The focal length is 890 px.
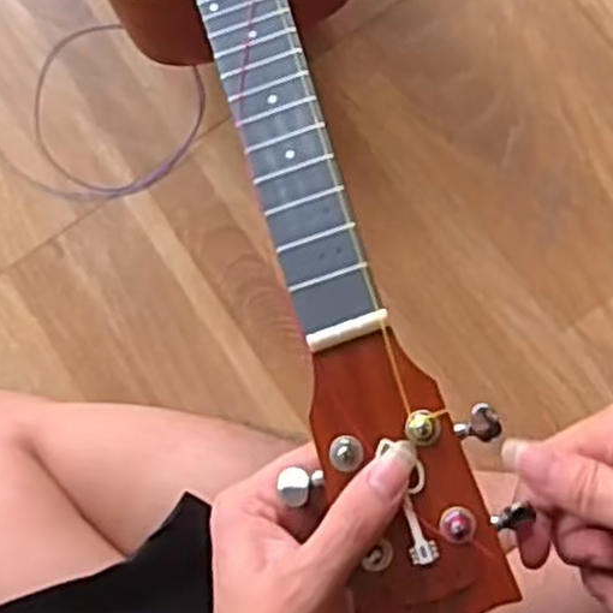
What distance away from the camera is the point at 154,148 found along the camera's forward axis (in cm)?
59.3

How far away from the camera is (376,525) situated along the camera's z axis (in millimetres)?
342

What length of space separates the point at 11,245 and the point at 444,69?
1.014ft

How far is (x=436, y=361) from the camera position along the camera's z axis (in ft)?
1.816

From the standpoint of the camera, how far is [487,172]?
1.863 feet

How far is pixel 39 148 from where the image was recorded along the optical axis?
0.604 metres

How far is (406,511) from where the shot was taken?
0.358 metres

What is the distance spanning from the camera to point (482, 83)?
573 millimetres

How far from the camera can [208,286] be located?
22.88 inches

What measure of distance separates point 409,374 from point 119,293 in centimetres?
28.1

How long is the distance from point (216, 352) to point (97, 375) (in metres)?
0.079

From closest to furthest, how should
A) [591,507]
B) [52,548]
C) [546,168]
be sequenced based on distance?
[591,507] < [52,548] < [546,168]

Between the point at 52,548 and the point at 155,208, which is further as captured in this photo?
the point at 155,208

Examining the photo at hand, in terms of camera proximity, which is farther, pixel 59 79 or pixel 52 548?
pixel 59 79

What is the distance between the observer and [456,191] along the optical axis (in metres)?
0.567

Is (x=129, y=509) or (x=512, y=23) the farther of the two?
(x=512, y=23)

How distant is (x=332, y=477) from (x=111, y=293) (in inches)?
10.86

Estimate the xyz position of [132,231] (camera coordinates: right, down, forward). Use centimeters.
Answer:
(-11.4, -5.0, 59.2)

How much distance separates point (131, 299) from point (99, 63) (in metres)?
0.164

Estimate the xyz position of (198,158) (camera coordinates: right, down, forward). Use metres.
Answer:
(-0.071, -0.098, 0.586)

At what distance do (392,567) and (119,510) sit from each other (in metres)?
0.147

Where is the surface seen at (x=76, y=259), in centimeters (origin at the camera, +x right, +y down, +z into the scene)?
(-15.1, -3.2, 59.3)

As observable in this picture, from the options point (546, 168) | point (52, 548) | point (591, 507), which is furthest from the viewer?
point (546, 168)
